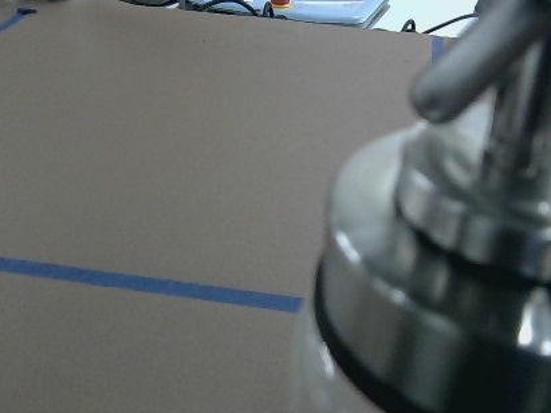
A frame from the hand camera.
How much further from the lens than the point at (217, 400) is the point at (402, 91)? Answer: Estimated 24.6 cm.
Let me know the depth of the point at (237, 54). Answer: I'd say 55.6 cm.
Given the point at (300, 197) and the point at (82, 133), return the one farther from the camera. Answer: The point at (82, 133) sits farther back.
In this picture, how far from the camera is the point at (14, 165)? Answer: Roughly 39.9 cm.
how far is it the point at (402, 91) to the point at (237, 54) Answer: roughly 15.4 cm
i need the depth for the point at (331, 212) Answer: The camera is 9.8 cm from the point at (331, 212).
need distance the point at (300, 197) to the point at (82, 133) Answer: Roughly 16.4 cm in a straight line.
